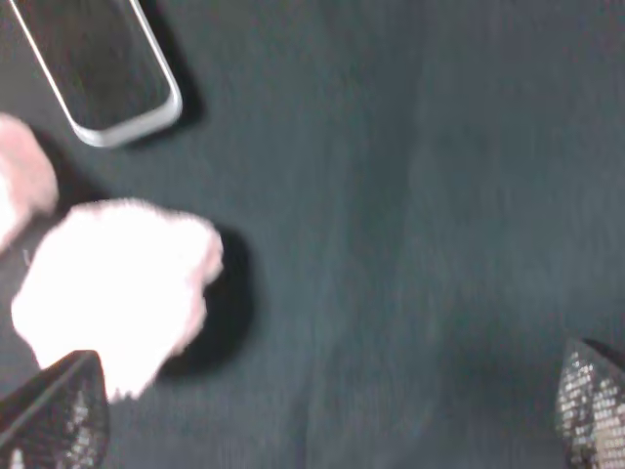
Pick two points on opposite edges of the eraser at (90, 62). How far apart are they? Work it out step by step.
Actual size: about 6.3 cm
Edges: (49, 82), (152, 33)
Size in the image = sqrt((152 - 49)^2 + (82 - 33)^2) = 114 px
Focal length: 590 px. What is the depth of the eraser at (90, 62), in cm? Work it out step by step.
Depth = focal length * actual size / size in the image = 590 * 6.3 / 114 = 32.6 cm
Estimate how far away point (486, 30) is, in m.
0.368
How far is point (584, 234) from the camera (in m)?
0.389
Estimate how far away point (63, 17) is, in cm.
33.0
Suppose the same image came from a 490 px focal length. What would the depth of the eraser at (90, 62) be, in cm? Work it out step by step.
Depth = focal length * actual size / size in the image = 490 * 6.3 / 114 = 27.1 cm
